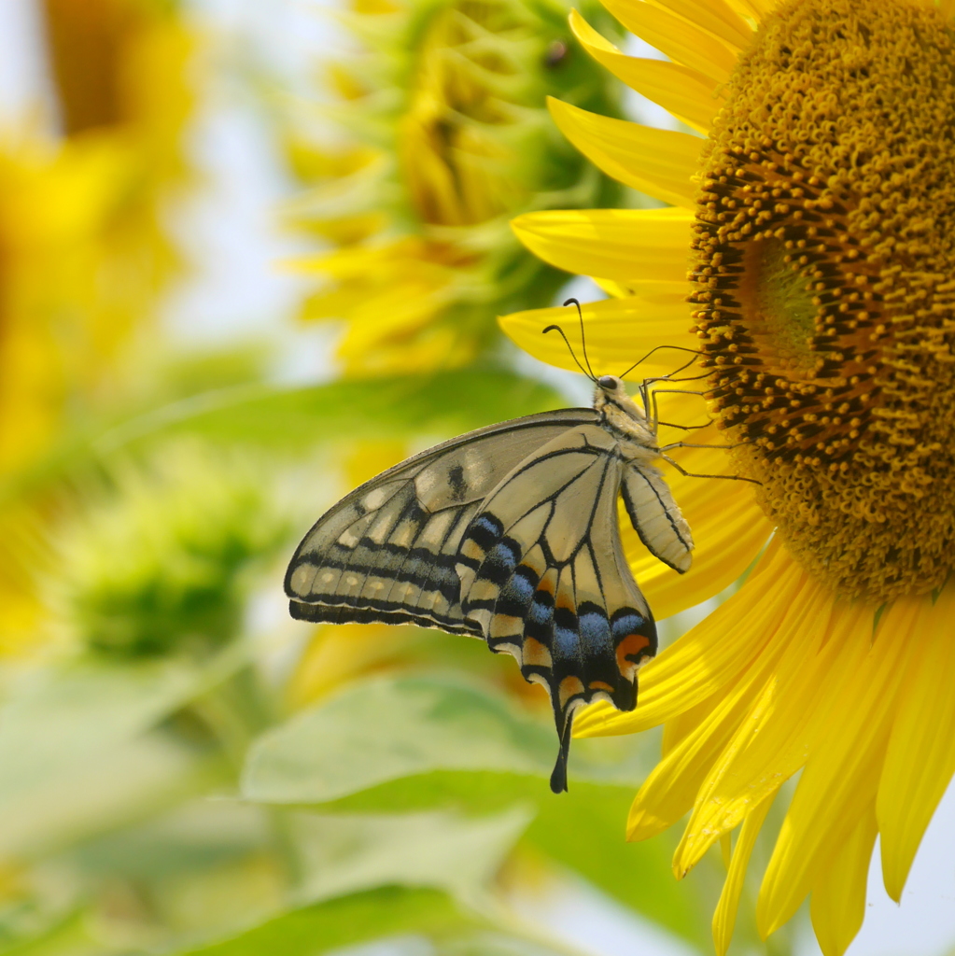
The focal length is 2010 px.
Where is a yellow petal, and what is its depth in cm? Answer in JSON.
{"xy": [836, 770], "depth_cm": 22.6}
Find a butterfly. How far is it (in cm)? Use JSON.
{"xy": [511, 549], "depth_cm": 25.4}
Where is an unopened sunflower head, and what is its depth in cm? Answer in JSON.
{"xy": [164, 555], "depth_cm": 35.1}
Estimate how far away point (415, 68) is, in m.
0.291
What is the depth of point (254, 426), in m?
0.285
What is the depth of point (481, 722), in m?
0.285
